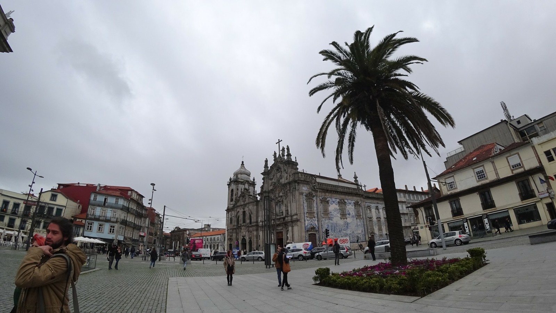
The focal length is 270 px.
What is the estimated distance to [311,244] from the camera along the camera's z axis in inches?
1630

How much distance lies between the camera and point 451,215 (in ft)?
113

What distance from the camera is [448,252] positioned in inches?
771

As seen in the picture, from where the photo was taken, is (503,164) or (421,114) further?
(503,164)

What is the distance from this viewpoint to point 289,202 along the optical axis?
49625mm

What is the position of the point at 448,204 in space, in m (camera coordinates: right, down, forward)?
(22.34, 6.27, 35.12)

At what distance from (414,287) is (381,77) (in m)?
10.3

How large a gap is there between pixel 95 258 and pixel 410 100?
23.0m

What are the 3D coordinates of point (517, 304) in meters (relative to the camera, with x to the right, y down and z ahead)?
(4.98, 3.06, 5.57)

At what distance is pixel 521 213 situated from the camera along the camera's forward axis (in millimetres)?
28016

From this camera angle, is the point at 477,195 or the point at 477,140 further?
the point at 477,140

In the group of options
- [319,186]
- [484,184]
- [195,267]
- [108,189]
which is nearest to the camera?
[195,267]

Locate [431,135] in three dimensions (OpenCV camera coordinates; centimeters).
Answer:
(754, -102, 1317)

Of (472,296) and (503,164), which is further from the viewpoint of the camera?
(503,164)

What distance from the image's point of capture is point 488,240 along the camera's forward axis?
23.3m

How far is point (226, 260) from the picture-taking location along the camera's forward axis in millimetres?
13234

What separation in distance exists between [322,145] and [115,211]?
53.6 m

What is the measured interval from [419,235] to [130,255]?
4869 cm

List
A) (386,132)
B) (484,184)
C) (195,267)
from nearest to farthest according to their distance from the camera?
(386,132)
(195,267)
(484,184)

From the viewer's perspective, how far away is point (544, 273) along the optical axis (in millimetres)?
7641

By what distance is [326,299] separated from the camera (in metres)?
8.21

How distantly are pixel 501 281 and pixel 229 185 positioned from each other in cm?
6519

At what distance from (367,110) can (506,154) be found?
2590cm
